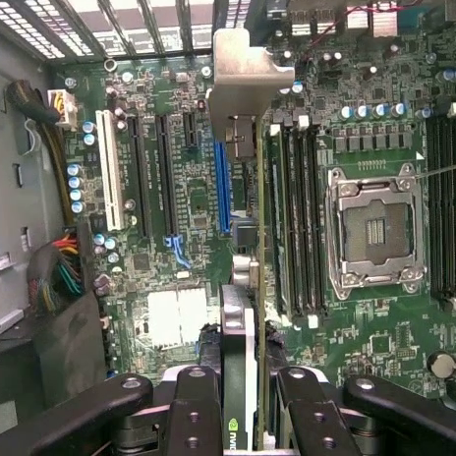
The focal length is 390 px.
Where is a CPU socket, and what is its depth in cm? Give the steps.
Position in the image: (373, 214)
Endpoints: (371, 177), (378, 285)
Apparent size = sqrt((378 - 371)^2 + (285 - 177)^2) = 108 px
Actual size ≈ 8.4 cm
Depth = focal length * actual size / apparent size = 390 * 8.4 / 108 = 30.3 cm
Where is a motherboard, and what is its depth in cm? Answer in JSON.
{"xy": [375, 264], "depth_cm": 30.2}
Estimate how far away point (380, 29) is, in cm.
26.0
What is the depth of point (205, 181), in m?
0.294
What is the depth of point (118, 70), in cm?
28.4
